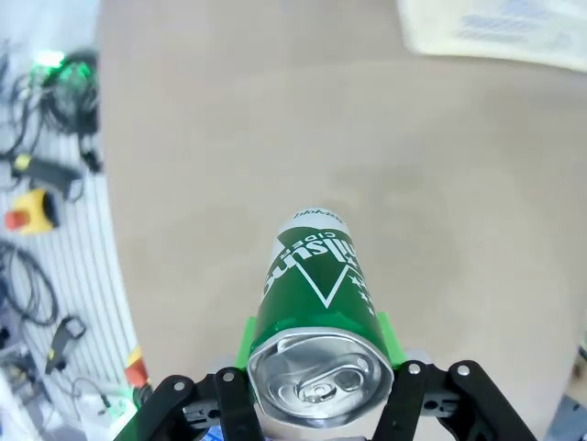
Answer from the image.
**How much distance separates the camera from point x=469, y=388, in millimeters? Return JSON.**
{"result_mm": 85}

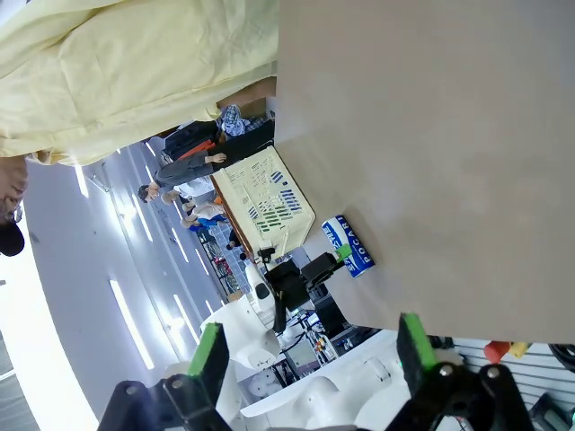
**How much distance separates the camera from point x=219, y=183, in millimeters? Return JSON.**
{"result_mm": 885}

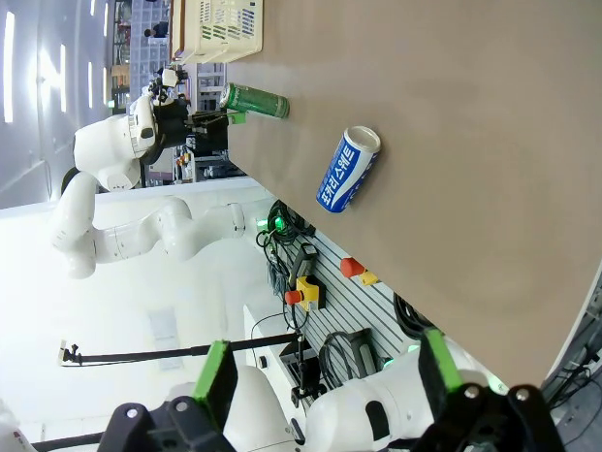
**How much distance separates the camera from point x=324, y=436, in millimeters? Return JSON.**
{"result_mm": 394}

